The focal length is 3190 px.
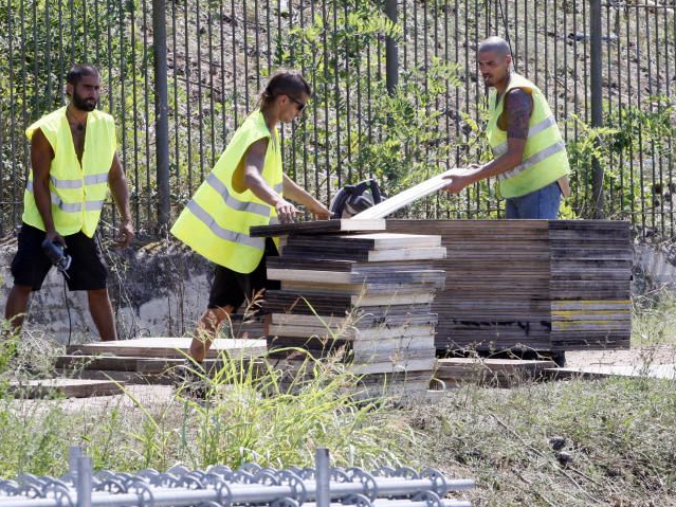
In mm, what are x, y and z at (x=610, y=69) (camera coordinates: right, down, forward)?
(2873, -1937, 33651)

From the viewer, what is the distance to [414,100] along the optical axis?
26946 mm

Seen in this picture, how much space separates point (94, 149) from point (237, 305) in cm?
272

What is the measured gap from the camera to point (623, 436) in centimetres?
1623

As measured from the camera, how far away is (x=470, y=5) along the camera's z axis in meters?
32.8

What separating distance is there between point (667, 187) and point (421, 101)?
5710 millimetres

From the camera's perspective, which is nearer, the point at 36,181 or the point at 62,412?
the point at 62,412

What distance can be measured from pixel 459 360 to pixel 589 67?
11420 mm

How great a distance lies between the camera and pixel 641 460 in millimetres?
16071

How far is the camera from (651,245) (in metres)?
28.9

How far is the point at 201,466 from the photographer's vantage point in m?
12.7

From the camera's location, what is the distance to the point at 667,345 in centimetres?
2284

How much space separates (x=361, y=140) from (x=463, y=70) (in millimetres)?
5092

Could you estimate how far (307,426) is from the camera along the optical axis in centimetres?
1315

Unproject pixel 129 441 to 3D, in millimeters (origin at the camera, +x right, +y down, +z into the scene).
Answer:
(-882, 797, 13516)

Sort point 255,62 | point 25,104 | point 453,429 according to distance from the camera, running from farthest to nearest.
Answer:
point 255,62 > point 25,104 > point 453,429

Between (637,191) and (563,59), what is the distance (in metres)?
2.51

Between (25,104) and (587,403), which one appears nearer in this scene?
(587,403)

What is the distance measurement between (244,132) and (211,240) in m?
0.70

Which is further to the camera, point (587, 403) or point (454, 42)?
point (454, 42)

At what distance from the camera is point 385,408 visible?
14953 millimetres

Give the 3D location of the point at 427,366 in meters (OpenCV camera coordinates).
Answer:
(0.46, 0.58, 16.50)

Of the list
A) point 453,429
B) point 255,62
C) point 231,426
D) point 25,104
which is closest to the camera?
point 231,426
